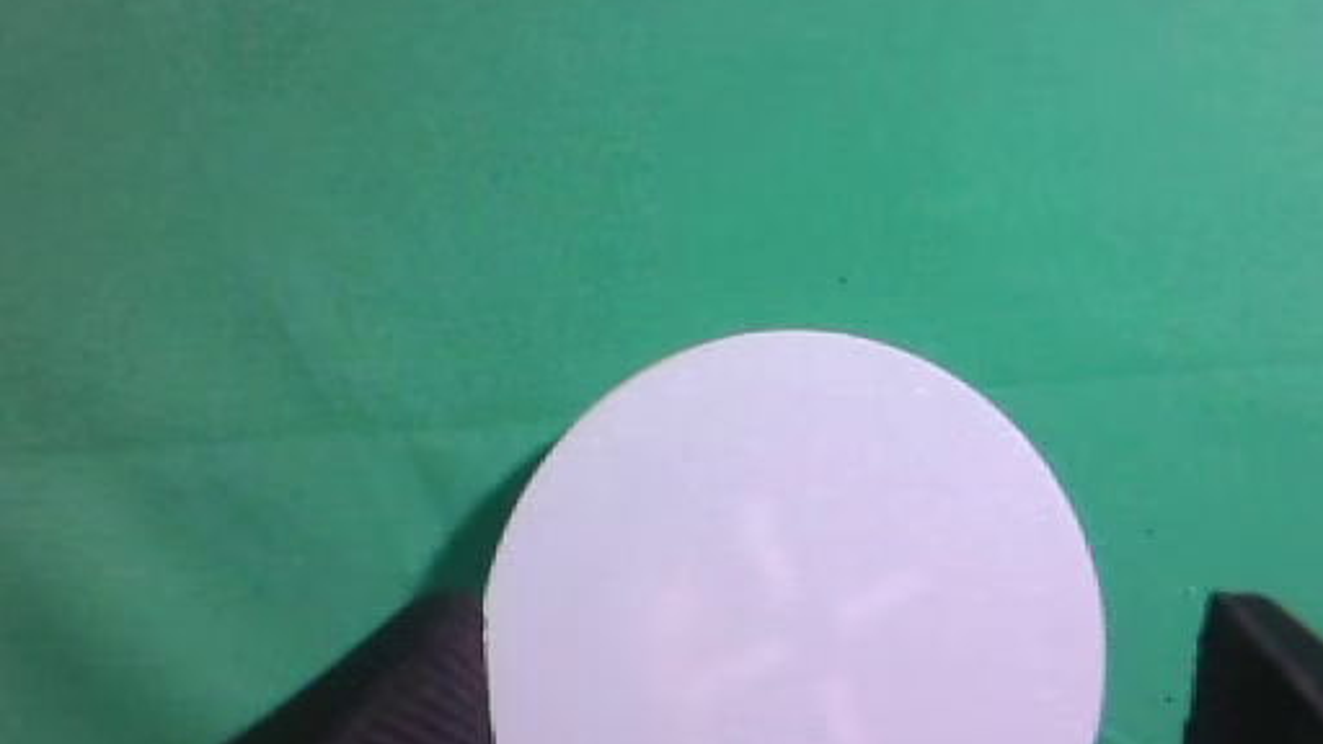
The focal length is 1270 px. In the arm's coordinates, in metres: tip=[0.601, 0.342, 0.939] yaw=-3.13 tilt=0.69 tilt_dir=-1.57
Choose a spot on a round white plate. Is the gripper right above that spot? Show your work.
Round white plate: pixel (794, 600)
Where the gripper would land: (833, 733)
Offset right in the image ≈ -0.008 m
Offset up in the image ≈ 0.024 m
Image right, in the arm's axes = (cos(yaw), sin(yaw)) = (cos(-3.13), sin(-3.13)) = (-1.000, -0.012)
Image up, in the arm's axes = (-sin(yaw), cos(yaw)) = (0.012, -1.000)
Move = offset right × image right + offset up × image up = -0.008 × (-1.000, -0.012) + 0.024 × (0.012, -1.000) = (0.008, -0.024) m
Goal = tip + move = (0.601, 0.342) + (0.008, -0.024) = (0.609, 0.318) m
Distance to move = √(0.008² + (-0.024)²) = 0.025 m
Lined up (within 0.02 m)? 0.025 ≥ 0.02, so no
